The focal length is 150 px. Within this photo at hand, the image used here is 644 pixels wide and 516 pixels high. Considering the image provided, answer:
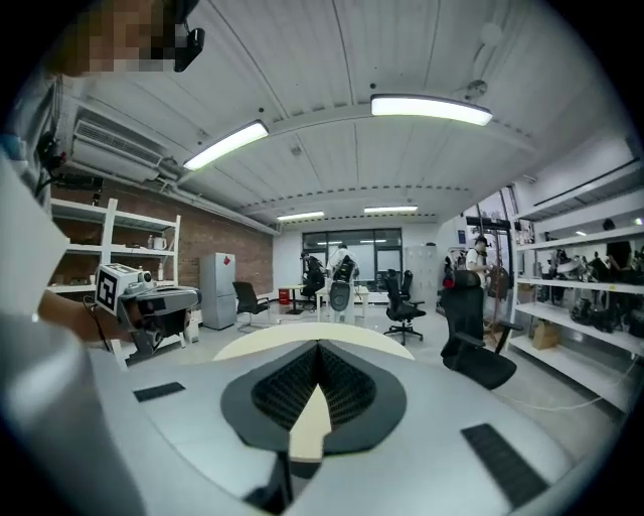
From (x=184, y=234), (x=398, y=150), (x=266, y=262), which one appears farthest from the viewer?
(x=266, y=262)

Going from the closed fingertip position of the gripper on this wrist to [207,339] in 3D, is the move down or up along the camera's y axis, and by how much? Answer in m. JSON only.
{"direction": "down", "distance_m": 1.251}

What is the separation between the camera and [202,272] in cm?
263.8

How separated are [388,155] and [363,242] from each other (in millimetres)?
3213

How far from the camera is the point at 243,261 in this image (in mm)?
4050

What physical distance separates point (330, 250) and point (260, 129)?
425.4 centimetres

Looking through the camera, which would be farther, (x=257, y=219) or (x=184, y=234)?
(x=257, y=219)

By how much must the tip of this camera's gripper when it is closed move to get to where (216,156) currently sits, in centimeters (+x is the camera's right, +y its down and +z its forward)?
(-119.5, -132.8, 128.7)

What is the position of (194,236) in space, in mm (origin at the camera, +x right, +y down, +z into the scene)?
(-2526, -562, 2602)

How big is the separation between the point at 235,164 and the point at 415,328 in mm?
4436

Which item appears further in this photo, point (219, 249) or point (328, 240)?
point (328, 240)

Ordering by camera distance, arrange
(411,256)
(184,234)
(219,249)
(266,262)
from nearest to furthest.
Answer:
1. (184,234)
2. (219,249)
3. (411,256)
4. (266,262)

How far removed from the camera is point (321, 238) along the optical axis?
206.40 inches

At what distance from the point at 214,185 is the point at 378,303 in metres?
5.473

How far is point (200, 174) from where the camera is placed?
82.21 inches

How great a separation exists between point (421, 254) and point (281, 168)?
4.331 m

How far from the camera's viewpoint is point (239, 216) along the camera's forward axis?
340.1cm

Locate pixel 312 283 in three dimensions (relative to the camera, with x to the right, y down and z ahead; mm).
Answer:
(-150, 578, 4315)

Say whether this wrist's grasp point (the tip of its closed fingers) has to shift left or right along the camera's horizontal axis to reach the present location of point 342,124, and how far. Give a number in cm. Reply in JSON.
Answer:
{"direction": "right", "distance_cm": 30.6}

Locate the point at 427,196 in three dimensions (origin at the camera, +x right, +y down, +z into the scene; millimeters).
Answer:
(2481, -1531, 2841)

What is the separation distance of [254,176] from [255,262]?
275.2 centimetres

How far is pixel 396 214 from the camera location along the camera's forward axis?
4433mm

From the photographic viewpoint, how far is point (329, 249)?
518.9 cm

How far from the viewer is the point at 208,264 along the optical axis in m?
2.600

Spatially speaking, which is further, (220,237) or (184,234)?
(220,237)

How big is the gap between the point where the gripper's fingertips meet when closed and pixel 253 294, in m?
2.759

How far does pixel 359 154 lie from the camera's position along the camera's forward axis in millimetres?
1985
